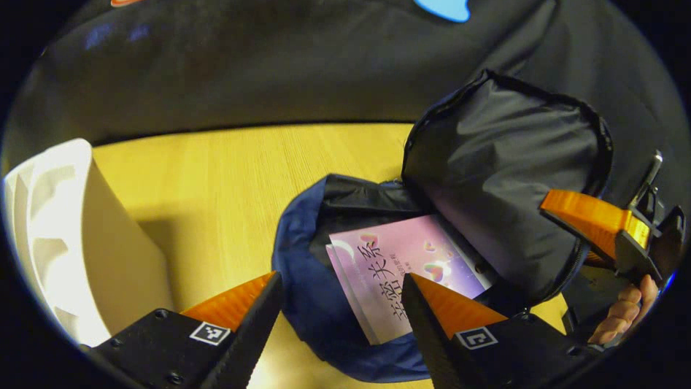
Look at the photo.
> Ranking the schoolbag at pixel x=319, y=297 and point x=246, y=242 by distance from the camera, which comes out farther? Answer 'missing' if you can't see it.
point x=246, y=242
